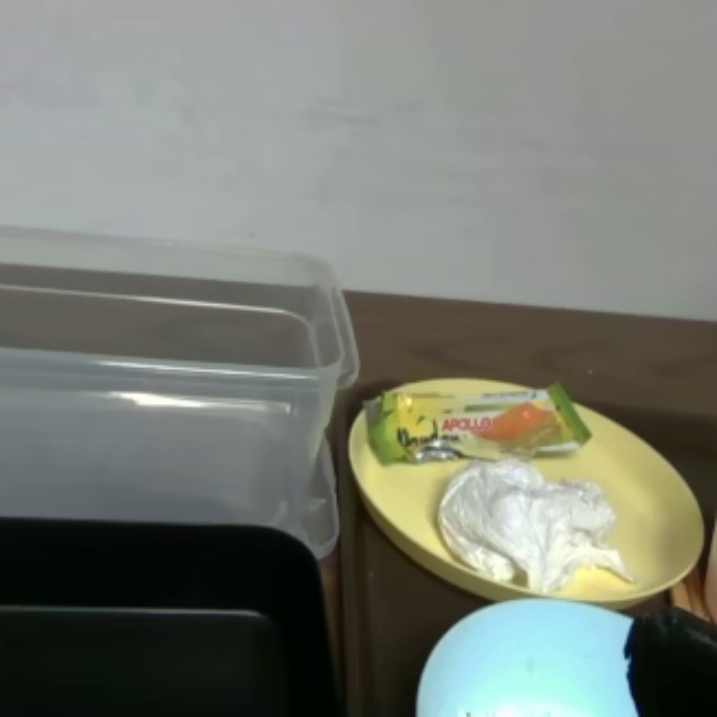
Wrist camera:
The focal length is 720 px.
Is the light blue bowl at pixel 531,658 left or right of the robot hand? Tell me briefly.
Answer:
Right, as far as I can tell.
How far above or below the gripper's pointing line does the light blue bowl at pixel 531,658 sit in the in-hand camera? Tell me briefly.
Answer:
Target offset 14.7 cm down.
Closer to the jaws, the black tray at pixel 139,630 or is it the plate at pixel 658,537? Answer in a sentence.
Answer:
The black tray is nearest.
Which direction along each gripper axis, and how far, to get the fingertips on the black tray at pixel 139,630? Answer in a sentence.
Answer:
The gripper should go 6.2 cm left, 14.4 cm down and 15.2 cm forward.
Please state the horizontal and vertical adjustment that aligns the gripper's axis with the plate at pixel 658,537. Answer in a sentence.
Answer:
To line the gripper up with the plate at pixel 658,537 in its own frame, it should move 19.5 cm right and 15.9 cm down.
